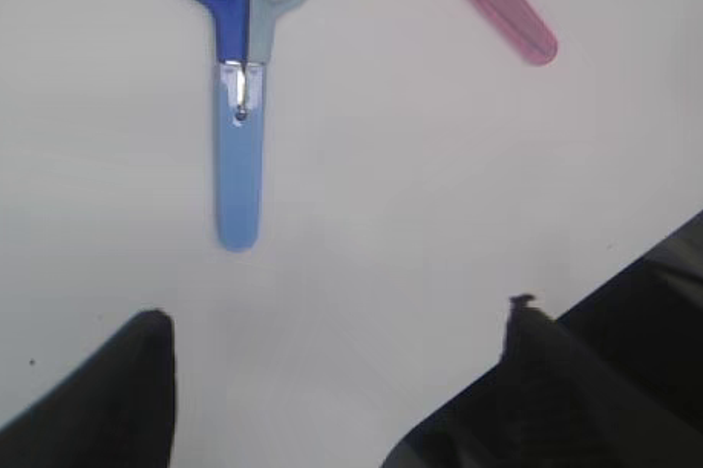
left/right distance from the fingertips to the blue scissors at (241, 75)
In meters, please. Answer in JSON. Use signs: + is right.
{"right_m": -0.033}
